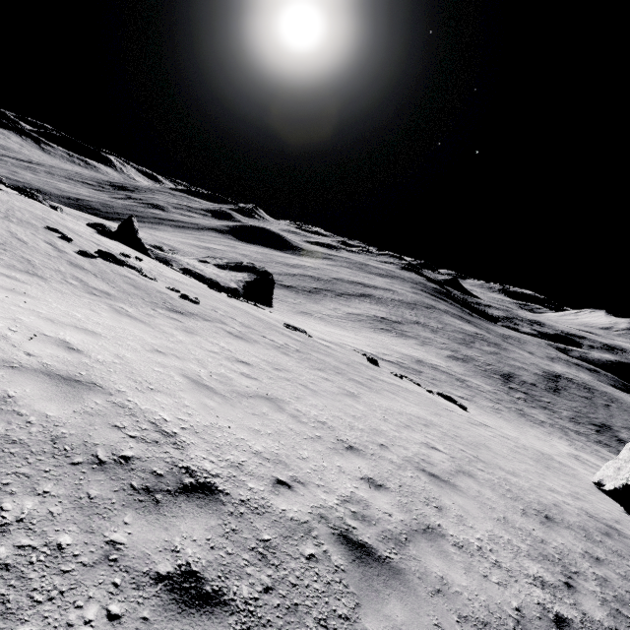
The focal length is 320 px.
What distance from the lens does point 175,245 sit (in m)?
75.8

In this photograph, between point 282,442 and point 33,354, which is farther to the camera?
point 282,442

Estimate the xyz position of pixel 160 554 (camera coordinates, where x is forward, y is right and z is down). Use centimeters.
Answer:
(282, -138, 214)

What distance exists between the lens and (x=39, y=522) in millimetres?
2521

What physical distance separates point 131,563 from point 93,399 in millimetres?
2184

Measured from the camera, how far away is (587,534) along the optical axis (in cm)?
835

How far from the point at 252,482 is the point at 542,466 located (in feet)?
45.8

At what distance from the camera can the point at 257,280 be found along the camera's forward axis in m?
50.7

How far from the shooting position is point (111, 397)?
14.2 feet

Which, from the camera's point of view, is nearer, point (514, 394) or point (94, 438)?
point (94, 438)

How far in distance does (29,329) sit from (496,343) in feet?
260

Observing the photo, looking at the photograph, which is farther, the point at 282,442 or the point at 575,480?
the point at 575,480

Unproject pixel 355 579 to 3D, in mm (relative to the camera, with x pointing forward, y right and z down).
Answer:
(3797, 492, 3186)

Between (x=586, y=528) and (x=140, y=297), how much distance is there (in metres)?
15.5

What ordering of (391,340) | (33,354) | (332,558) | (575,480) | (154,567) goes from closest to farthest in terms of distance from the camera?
1. (154,567)
2. (332,558)
3. (33,354)
4. (575,480)
5. (391,340)

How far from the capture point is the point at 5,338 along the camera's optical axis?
13.9ft

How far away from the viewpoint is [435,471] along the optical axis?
8141 mm

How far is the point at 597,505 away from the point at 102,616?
48.3 ft

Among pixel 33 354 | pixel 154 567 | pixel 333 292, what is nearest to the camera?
pixel 154 567

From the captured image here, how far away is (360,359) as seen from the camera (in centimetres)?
2238

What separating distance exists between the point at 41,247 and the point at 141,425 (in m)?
10.6

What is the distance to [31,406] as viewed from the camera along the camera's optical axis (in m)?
3.37

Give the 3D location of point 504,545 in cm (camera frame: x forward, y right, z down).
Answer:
(620, 373, 454)
